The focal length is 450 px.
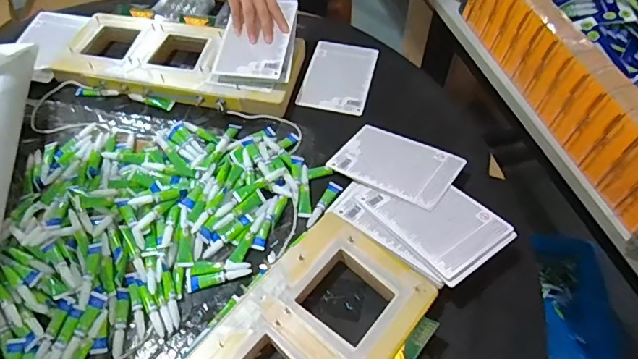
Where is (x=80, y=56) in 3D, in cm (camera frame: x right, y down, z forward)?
(-41.7, -21.4, 76.0)

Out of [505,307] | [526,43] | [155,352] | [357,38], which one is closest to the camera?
[155,352]

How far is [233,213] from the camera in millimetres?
619

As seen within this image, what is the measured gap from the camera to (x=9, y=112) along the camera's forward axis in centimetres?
65.5

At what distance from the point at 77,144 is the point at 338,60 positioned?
46.6 centimetres

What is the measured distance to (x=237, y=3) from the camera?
0.742 meters

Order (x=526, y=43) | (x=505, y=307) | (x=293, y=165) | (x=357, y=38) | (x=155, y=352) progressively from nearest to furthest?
(x=155, y=352) → (x=505, y=307) → (x=293, y=165) → (x=526, y=43) → (x=357, y=38)

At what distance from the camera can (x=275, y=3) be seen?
75.9 cm

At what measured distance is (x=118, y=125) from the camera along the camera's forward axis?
0.717 metres

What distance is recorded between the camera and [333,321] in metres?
0.563

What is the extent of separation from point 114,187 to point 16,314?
0.626 ft

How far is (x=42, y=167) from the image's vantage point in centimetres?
67.4

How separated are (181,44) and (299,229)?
0.436 m

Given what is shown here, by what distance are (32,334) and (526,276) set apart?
0.616 m

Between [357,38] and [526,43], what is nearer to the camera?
[526,43]

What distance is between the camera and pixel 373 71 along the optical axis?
80.2cm

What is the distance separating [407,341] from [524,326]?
0.177 m

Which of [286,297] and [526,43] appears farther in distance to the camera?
[526,43]

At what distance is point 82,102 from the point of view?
76.6 centimetres

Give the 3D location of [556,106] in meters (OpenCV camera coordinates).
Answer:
(0.364, -0.113, 0.709)

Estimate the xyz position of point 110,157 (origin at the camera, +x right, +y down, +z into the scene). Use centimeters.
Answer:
(-31.8, -3.4, 67.2)

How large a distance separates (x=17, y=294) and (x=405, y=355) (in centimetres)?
47.0

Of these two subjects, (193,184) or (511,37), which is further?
(511,37)
